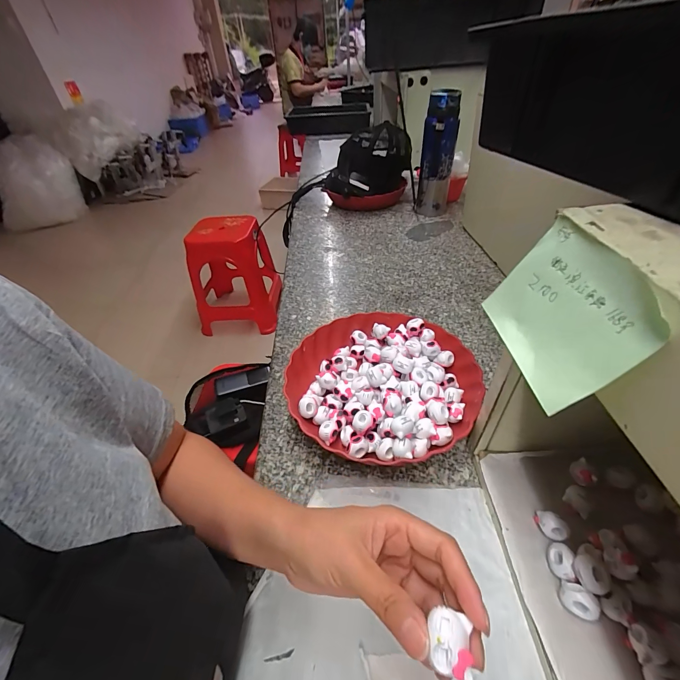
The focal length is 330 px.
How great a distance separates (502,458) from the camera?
0.35m

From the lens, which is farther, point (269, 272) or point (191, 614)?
point (269, 272)

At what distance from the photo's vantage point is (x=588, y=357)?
0.17 meters

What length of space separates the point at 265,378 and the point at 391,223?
54.1 centimetres

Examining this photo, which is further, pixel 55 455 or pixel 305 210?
pixel 305 210

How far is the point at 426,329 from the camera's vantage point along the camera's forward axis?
0.48m

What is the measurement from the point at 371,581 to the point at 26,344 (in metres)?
0.23

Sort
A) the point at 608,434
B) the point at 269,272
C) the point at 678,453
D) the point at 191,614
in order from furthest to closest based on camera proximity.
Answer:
the point at 269,272
the point at 608,434
the point at 191,614
the point at 678,453

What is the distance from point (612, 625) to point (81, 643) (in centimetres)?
34.8

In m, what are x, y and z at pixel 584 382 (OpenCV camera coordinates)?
(0.120, 0.021, 0.162)

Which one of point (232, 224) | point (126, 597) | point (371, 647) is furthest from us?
point (232, 224)

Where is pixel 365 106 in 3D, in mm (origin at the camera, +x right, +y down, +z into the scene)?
(148, -1369, 1945)

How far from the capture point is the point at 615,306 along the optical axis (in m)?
0.16

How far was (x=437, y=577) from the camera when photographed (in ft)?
0.63

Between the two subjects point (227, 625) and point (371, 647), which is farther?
point (371, 647)

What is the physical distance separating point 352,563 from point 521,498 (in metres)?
0.22

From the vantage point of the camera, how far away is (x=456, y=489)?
1.152 ft

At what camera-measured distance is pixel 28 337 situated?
0.18 meters

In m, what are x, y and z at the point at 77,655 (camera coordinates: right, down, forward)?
(-0.109, 0.131, 0.137)

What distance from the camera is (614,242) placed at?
0.558ft

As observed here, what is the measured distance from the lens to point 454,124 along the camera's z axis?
75.5 centimetres

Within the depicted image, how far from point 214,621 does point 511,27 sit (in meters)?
0.44

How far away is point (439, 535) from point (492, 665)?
6.29 inches
